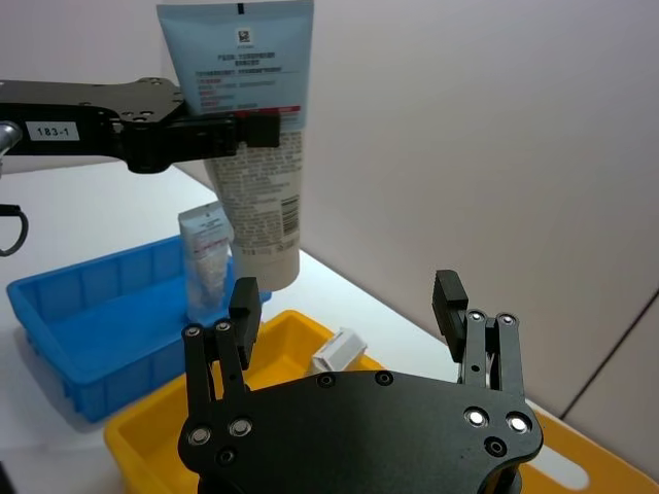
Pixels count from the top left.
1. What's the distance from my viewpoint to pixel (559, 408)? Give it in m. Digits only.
0.534
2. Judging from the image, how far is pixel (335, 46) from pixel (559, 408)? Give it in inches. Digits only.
23.1
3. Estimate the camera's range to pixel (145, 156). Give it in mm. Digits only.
199
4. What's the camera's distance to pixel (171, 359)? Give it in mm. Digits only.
437
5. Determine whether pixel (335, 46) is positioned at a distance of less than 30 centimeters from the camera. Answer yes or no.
No
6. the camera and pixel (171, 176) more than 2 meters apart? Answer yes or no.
No
